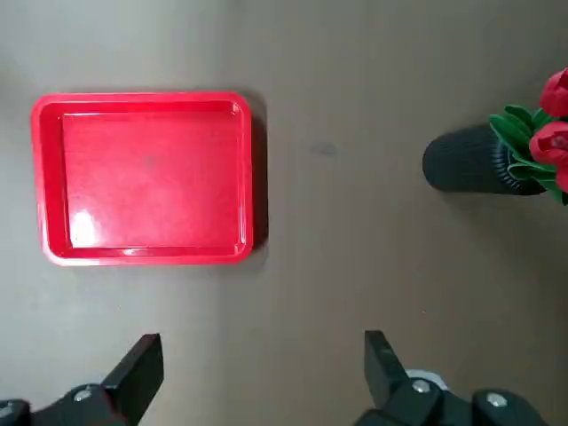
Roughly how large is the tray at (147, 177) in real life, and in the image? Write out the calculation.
Physical size ≈ 35.5 cm
Edge pixels: (35, 179), (266, 177)
Size in pixels = √((266 − 35)² + (179 − 177)²) = 231 px
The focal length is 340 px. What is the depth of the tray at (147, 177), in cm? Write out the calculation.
Distance = focal length × physical size ÷ size in pixels = 340 × 35.5 ÷ 231 = 52.3 cm
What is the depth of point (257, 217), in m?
0.566
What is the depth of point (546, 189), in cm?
35.8
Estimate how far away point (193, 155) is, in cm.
55.3
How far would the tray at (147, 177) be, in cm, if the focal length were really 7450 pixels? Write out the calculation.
Distance = focal length × physical size ÷ size in pixels = 7450 × 35.5 ÷ 231 = 1144.9 cm
